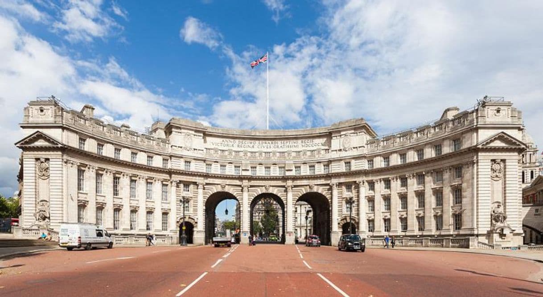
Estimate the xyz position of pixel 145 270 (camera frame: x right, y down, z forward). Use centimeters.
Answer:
(-603, 583, 2175)

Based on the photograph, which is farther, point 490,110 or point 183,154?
point 183,154

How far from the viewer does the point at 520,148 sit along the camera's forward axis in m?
49.6

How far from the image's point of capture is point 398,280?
1855 centimetres

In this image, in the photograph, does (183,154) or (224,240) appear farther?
(183,154)

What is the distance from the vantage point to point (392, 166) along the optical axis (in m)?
61.9

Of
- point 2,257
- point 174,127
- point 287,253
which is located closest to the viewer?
point 2,257

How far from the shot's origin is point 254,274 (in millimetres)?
20562

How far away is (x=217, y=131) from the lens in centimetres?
7225

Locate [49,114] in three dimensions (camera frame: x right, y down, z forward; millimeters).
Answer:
(-23849, -3636, 48906)

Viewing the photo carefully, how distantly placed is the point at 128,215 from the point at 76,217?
9365 mm

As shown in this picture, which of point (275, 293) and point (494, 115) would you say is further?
point (494, 115)

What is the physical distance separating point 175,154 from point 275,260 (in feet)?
131

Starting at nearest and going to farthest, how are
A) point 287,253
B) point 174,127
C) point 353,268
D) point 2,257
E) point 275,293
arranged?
1. point 275,293
2. point 353,268
3. point 2,257
4. point 287,253
5. point 174,127

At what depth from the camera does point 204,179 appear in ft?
227

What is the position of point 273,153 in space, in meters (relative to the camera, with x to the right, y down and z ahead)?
(0.25, 0.86, 73.12)

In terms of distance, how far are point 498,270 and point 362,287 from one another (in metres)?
11.8

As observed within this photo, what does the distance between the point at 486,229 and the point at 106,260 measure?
39559mm

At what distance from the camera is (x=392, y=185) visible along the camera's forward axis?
62.3 m

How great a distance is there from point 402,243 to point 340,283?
42.0 meters

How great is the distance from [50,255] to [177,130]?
122 feet

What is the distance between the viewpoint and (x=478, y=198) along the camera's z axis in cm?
5009

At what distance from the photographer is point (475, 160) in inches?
1991
